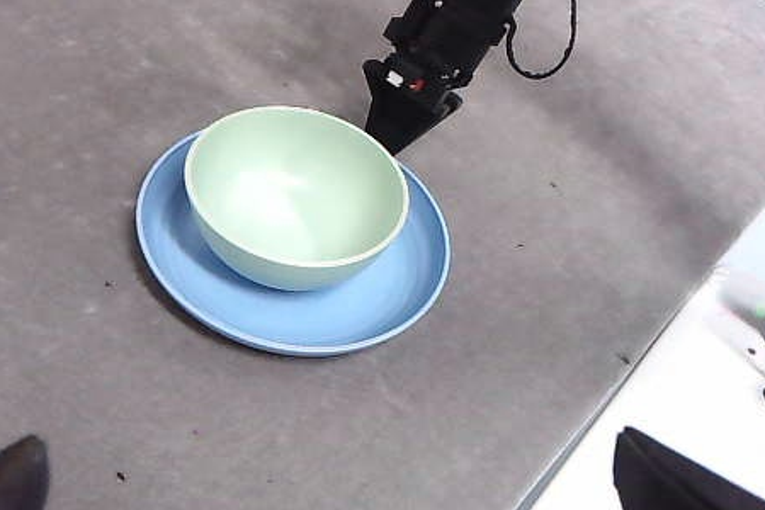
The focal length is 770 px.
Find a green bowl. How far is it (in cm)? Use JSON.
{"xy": [296, 194], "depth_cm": 52.1}
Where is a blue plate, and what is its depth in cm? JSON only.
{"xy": [349, 317], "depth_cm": 47.0}
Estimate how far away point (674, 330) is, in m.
0.53
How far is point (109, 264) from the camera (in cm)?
47.0
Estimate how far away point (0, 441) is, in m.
0.39
